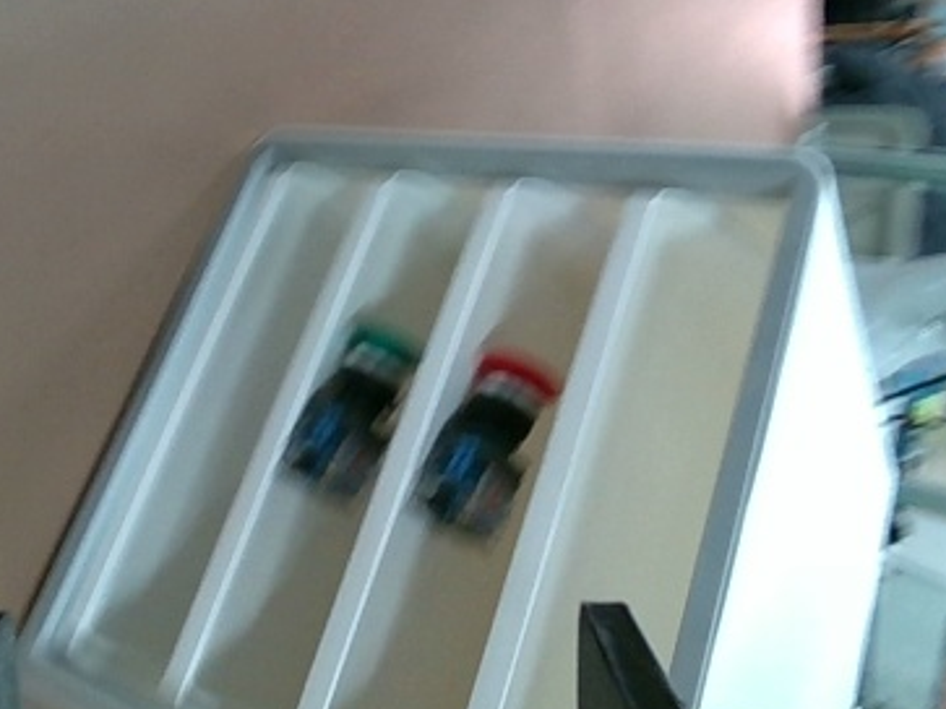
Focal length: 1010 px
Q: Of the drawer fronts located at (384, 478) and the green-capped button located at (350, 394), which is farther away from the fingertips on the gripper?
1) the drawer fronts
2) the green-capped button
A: 2)
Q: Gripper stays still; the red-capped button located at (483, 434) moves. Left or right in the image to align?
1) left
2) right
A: 1)
